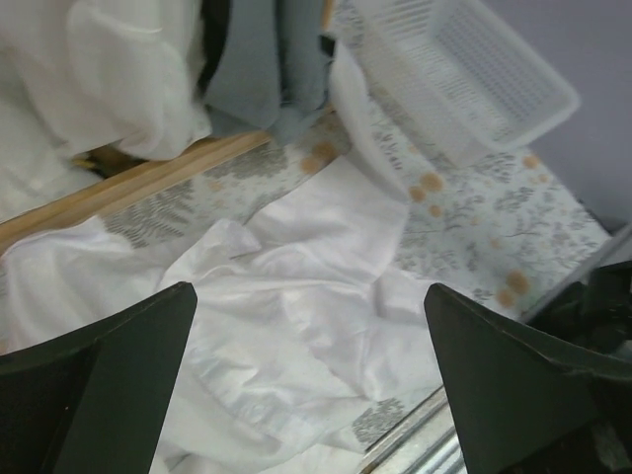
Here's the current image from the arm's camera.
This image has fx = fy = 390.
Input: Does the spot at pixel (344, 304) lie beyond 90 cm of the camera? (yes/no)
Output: no
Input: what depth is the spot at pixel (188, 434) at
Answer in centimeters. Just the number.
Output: 30.5
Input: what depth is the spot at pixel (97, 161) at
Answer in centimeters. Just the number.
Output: 45.7
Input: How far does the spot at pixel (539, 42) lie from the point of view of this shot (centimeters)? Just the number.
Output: 69.4
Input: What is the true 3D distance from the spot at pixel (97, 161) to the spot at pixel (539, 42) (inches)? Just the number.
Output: 29.9
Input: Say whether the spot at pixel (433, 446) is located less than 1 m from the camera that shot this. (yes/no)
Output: yes
